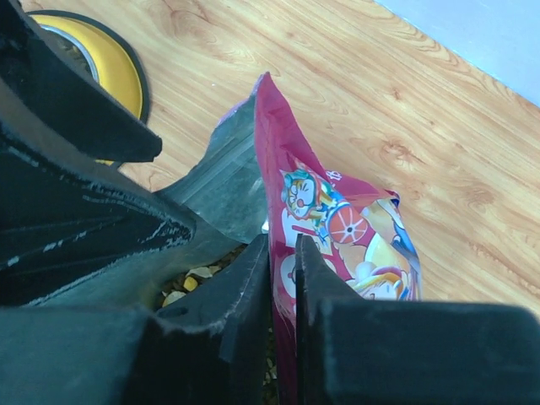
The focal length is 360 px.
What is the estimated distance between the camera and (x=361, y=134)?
435 millimetres

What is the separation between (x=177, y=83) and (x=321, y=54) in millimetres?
179

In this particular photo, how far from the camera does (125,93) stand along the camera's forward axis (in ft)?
1.356

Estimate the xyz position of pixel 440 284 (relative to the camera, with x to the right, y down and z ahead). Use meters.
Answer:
(0.206, 0.099, 0.423)

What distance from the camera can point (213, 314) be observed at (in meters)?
0.072

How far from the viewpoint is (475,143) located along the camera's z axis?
43.4cm

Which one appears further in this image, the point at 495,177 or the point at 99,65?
the point at 495,177

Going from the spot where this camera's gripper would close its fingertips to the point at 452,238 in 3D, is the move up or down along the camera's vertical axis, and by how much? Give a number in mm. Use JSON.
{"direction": "down", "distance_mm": 27}

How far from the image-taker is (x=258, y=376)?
104mm

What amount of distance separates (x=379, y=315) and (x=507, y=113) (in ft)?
1.683

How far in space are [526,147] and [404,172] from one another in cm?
16.4

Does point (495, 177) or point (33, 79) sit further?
point (495, 177)

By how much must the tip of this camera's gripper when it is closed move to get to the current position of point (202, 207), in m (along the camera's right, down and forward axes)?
(-0.033, -0.015, 0.012)

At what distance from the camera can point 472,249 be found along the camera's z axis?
0.425 m

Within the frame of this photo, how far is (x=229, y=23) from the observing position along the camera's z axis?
44.4 cm

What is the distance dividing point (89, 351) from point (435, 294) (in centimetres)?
45.5

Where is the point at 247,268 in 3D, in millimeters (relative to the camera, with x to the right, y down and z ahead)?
(-6, 19, 104)

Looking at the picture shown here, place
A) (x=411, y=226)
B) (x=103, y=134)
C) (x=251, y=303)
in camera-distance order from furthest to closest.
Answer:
(x=411, y=226)
(x=103, y=134)
(x=251, y=303)

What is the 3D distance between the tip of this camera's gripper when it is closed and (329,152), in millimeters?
302

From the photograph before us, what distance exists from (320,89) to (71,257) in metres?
0.371

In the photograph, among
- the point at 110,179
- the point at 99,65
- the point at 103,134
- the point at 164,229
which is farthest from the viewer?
the point at 99,65

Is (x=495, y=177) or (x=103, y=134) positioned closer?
(x=103, y=134)

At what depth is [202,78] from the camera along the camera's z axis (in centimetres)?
43.9

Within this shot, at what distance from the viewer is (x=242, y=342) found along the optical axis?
3.11 inches

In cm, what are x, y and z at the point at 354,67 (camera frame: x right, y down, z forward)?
(10.6, -16.7, 44.0)

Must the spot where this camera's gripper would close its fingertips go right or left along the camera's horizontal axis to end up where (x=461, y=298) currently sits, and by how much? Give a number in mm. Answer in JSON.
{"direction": "right", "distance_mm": 227}

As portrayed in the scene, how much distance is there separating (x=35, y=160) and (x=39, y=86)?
7.8 centimetres
